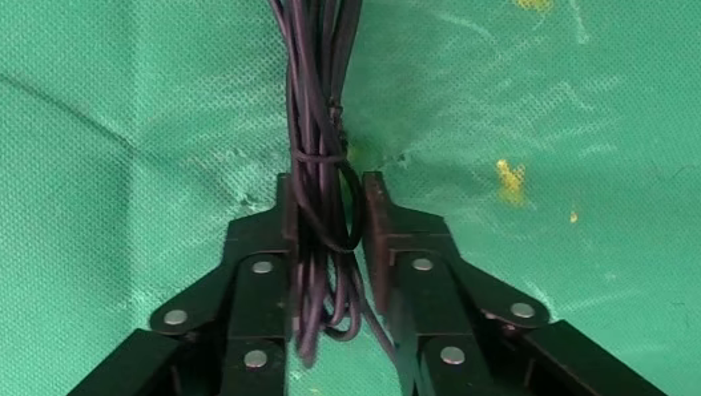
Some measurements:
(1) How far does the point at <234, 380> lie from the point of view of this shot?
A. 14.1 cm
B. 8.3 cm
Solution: B
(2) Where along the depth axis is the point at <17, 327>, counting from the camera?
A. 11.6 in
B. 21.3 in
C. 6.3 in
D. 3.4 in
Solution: C
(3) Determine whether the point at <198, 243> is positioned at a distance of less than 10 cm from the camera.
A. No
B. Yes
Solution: A
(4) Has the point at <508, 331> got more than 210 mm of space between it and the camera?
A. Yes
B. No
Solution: B
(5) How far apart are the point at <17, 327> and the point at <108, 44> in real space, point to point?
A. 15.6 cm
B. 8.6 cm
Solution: B
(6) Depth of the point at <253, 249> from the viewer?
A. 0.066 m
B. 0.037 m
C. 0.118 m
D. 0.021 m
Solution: C
